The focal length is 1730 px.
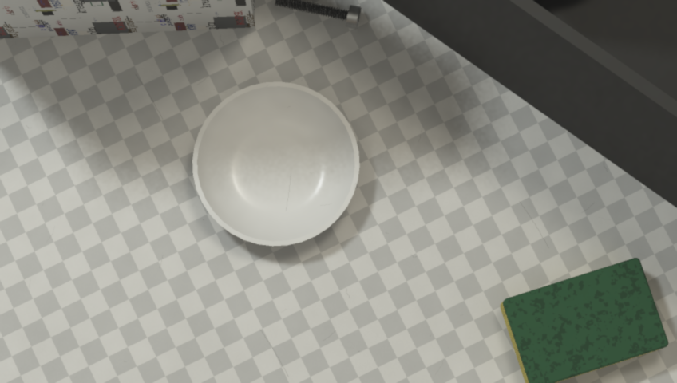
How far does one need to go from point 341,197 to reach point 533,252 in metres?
0.129

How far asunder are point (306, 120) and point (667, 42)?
0.242 meters

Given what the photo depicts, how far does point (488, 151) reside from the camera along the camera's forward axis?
3.689 feet

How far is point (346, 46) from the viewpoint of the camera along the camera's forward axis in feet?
3.726

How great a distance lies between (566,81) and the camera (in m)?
1.032

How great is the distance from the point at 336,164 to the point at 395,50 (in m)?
0.087

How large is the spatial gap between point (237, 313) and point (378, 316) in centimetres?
9.0

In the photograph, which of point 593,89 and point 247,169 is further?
point 247,169

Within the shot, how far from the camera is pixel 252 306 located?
1.107m

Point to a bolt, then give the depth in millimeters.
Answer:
(347, 15), 1124 millimeters

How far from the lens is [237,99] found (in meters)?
1.108

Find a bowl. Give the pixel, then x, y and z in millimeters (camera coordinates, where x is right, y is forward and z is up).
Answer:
[275, 163], at (-40, 1118, 18)

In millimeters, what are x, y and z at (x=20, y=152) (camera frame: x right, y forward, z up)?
(-206, 1123, 26)

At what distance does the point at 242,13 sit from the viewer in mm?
1102

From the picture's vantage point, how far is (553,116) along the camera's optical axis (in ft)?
3.665

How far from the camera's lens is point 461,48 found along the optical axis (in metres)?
1.119

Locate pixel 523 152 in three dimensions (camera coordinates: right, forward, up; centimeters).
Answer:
(12.0, 112.4, 2.5)

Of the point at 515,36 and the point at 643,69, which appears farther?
the point at 643,69
